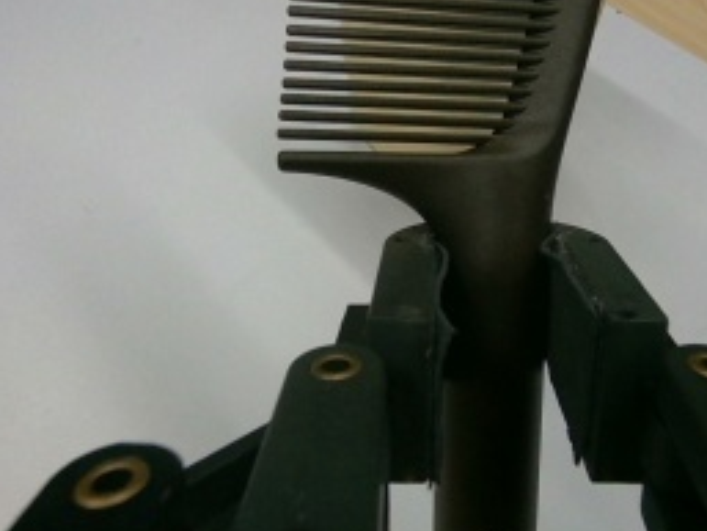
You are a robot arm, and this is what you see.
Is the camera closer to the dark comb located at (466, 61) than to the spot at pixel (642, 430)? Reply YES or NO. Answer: NO
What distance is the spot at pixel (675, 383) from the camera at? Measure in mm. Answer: Roughly 63 mm from the viewpoint.
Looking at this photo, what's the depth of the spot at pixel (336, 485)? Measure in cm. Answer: Around 5 cm.
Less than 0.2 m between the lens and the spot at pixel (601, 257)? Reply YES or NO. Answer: YES
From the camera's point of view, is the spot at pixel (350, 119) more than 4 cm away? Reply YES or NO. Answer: YES
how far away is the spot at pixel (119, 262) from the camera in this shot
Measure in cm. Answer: About 26 cm from the camera.
